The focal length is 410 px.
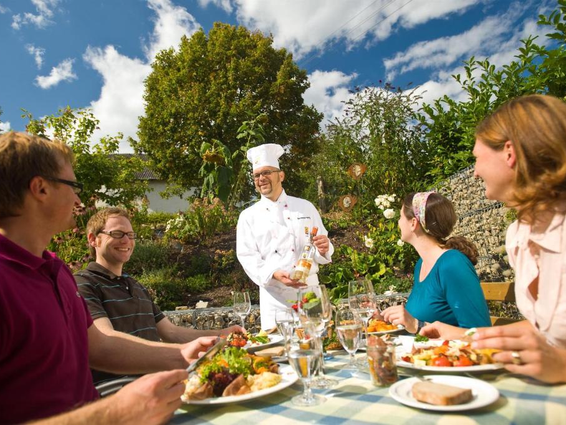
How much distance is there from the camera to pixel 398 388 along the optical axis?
1.42 meters

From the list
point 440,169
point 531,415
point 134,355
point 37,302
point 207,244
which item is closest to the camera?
point 531,415

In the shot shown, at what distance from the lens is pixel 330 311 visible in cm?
186

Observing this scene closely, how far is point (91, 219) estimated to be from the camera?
3.21 meters

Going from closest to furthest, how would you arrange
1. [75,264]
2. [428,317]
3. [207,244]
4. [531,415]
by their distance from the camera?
1. [531,415]
2. [428,317]
3. [75,264]
4. [207,244]

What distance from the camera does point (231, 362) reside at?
1710 mm

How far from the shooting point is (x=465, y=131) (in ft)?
22.7

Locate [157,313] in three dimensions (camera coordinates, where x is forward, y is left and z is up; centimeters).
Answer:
(318, 97, -78)

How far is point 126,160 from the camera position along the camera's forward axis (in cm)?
974

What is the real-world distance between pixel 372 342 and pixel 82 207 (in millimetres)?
6158

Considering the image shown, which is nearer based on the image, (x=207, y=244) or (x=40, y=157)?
(x=40, y=157)

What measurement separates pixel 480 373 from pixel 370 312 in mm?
582

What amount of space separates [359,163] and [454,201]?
8.51 feet

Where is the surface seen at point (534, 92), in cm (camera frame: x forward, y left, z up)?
(605, -366, 175)

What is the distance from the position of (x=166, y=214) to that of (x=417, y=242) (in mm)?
21269

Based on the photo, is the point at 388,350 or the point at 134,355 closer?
the point at 388,350

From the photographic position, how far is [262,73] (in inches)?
830

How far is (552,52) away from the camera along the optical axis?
18.8 feet

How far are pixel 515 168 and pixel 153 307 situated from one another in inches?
102

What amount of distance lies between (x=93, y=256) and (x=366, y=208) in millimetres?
5794

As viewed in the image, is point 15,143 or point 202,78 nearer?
point 15,143

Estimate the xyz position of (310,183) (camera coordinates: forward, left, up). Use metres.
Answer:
(26.42, -1.77, 1.84)

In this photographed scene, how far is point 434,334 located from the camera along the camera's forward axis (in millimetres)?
2296
